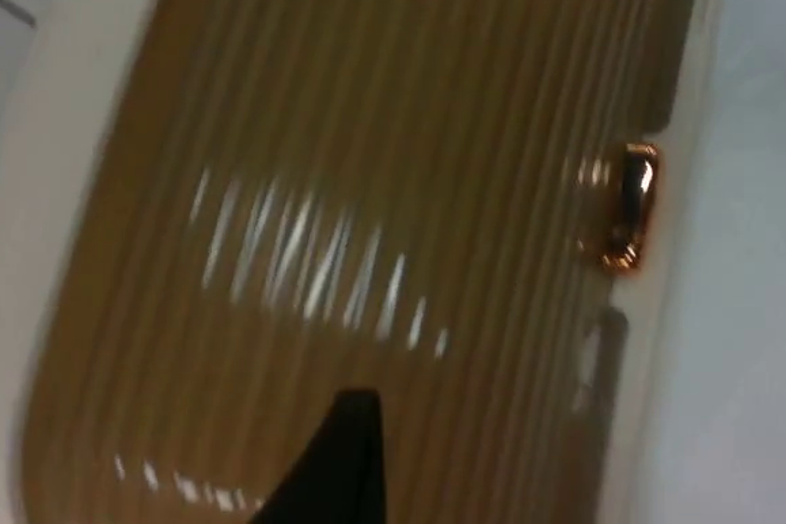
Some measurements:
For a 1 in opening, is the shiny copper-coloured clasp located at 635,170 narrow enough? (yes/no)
yes

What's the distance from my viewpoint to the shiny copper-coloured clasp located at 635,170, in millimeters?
283 mm

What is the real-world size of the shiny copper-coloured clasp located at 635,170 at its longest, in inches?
1.8 in

